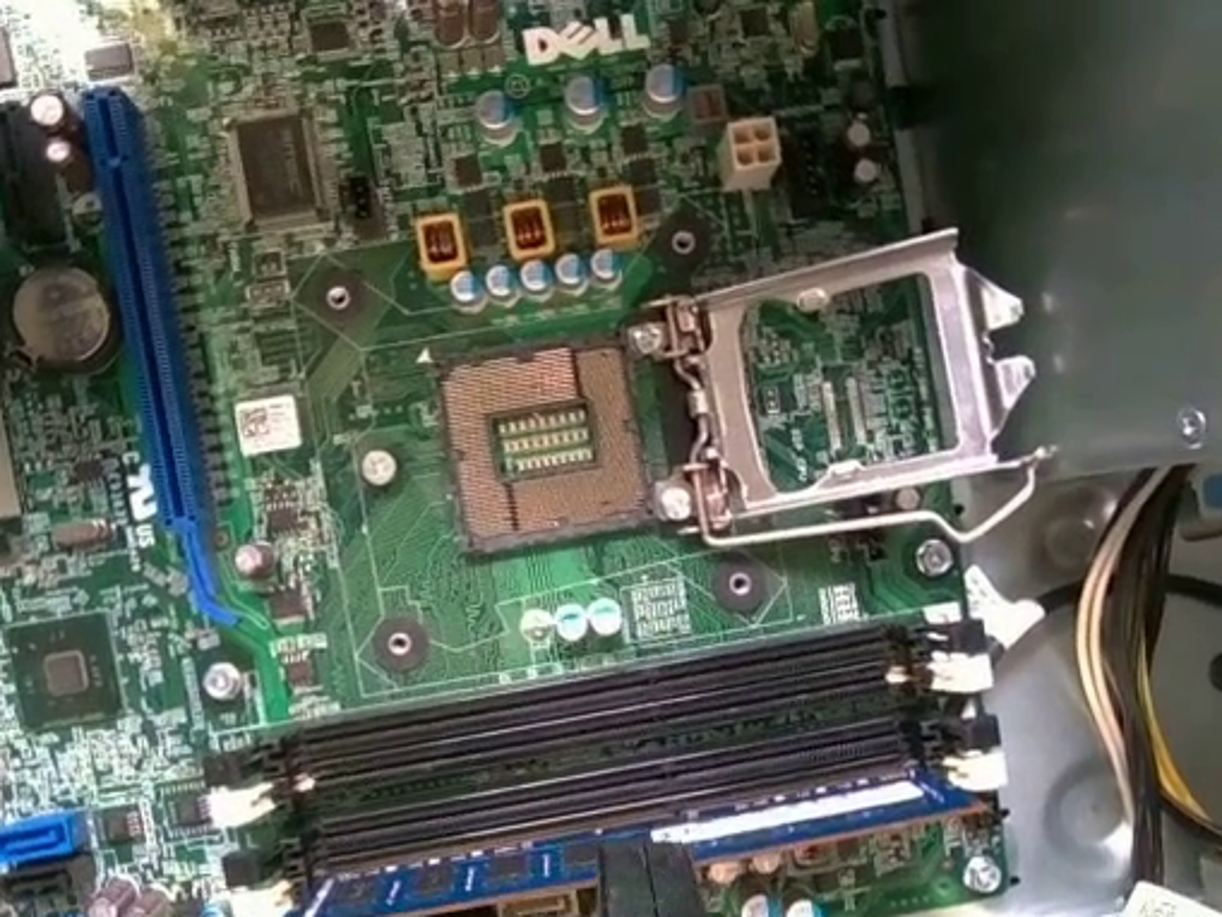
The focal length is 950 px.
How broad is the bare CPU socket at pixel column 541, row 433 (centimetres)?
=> 4
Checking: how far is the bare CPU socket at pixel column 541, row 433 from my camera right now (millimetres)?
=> 205
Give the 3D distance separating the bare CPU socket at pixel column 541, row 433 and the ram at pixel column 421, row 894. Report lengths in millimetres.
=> 97
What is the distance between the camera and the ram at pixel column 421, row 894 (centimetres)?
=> 18
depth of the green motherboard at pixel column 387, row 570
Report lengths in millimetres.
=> 206
